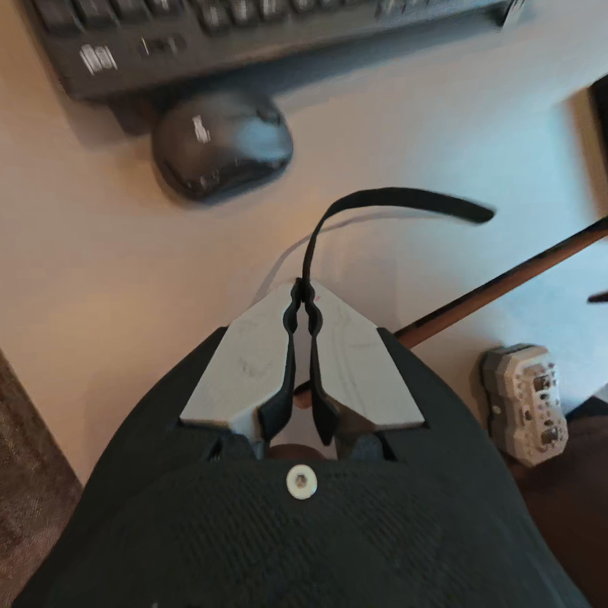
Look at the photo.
Operator: Does the spot at (448, 319) sit beyond the 600 mm mark from the camera? (yes/no)
Robot: no
Operator: Does the spot at (149, 343) sit beyond the 400 mm mark from the camera? (yes/no)
Robot: no
Operator: Does the spot at (53, 364) sit beyond the 110 mm mark from the camera? (yes/no)
Robot: yes
Operator: Does the spot at (565, 199) sit beyond the 130 mm mark from the camera? (yes/no)
Robot: yes
Operator: Does the spot at (101, 414) sit beyond the 400 mm mark from the camera? (yes/no)
Robot: no
Operator: Does the spot at (483, 27) sit beyond the 150 mm mark from the camera? (yes/no)
Robot: yes
